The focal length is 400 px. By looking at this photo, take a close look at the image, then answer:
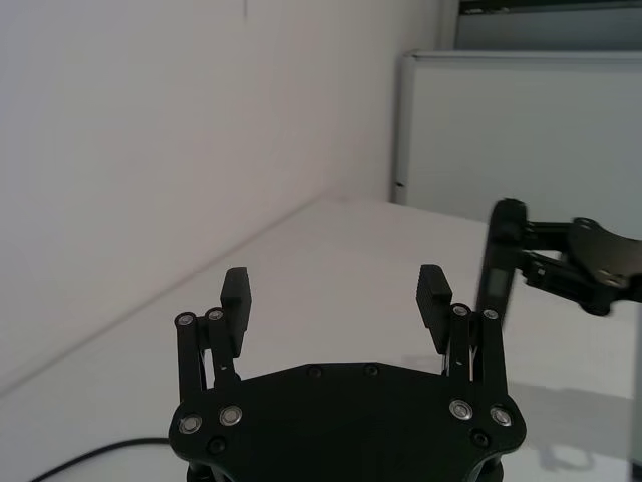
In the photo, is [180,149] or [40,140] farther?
[180,149]

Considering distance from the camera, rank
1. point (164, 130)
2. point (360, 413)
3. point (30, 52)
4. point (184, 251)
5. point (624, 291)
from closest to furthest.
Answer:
point (360, 413) < point (624, 291) < point (30, 52) < point (164, 130) < point (184, 251)

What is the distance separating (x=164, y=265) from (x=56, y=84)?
245 millimetres

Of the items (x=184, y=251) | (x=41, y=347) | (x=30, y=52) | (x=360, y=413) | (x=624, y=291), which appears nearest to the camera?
(x=360, y=413)

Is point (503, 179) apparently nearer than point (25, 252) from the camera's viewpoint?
No

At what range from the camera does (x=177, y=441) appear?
9.6 centimetres

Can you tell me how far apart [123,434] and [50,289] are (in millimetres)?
164

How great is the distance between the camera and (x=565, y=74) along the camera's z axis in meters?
0.795

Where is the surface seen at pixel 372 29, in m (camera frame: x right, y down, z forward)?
(0.113, -0.455, 0.838)

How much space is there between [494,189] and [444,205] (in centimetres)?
12.6

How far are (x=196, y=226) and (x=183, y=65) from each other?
0.685 ft

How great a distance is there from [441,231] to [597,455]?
390 millimetres

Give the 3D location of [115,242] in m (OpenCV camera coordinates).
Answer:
(-0.234, 0.000, 0.450)

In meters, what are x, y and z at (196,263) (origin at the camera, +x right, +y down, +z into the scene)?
(-0.181, 0.031, 0.577)

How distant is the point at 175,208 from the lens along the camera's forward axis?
516mm

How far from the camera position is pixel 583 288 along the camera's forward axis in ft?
0.825

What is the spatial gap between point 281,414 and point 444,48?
126.8cm

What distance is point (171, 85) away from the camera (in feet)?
1.529

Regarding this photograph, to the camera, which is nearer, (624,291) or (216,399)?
(216,399)

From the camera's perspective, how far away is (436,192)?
40.05 inches

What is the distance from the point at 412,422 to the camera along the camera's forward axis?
0.098 m

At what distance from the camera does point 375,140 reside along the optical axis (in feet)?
3.290

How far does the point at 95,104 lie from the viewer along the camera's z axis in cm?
39.0
